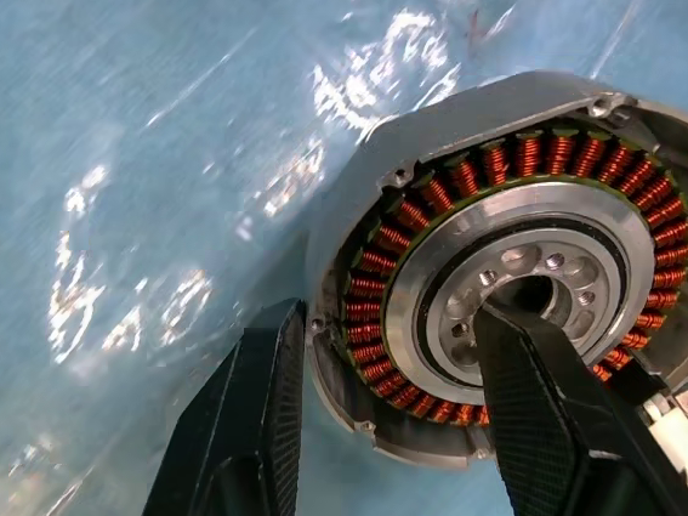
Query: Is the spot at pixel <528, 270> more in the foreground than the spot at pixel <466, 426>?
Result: yes
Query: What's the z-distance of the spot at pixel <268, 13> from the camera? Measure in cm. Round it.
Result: About 12 cm from the camera.
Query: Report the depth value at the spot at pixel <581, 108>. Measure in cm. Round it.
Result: Maybe 8 cm.
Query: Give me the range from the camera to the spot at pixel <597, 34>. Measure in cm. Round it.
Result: Its depth is about 14 cm.
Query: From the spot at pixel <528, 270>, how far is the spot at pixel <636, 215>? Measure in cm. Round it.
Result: I get 2 cm.
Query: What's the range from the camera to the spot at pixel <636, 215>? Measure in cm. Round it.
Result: Looks like 9 cm.
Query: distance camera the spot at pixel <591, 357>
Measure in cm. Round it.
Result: Close to 11 cm.
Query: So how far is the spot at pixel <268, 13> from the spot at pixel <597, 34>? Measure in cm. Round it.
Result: Estimated: 9 cm.
